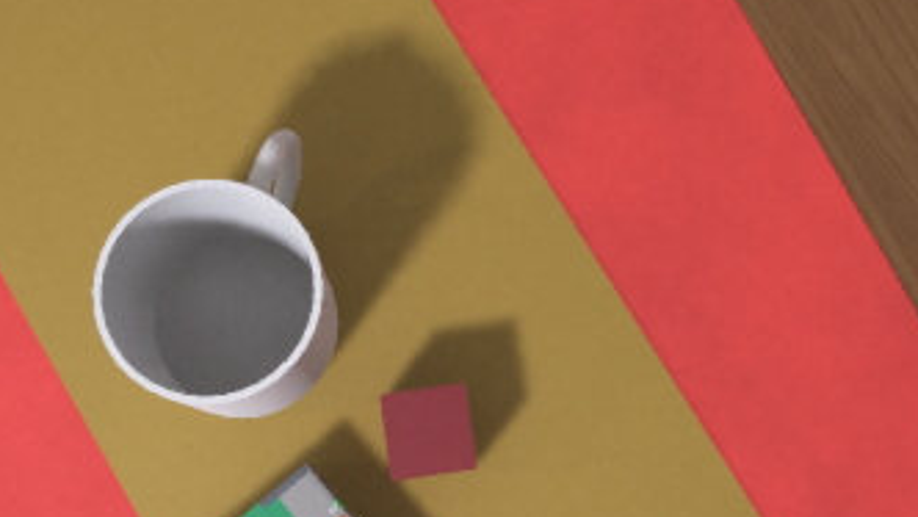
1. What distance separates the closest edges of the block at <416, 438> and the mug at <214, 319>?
About 3.0 cm.
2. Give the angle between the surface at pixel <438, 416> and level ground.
About 0°.
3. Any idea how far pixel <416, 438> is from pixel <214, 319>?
About 11.5 cm.
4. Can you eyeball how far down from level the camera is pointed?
About 79°.
